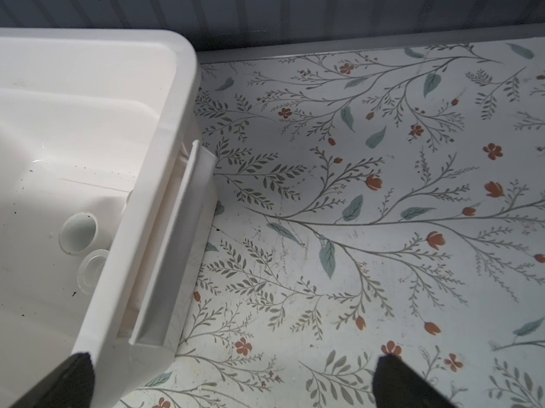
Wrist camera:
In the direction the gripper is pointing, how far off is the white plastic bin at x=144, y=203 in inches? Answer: 2.6 inches
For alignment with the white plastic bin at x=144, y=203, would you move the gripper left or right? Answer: left
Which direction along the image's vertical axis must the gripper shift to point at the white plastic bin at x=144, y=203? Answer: up
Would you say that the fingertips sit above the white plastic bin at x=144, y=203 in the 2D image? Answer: no
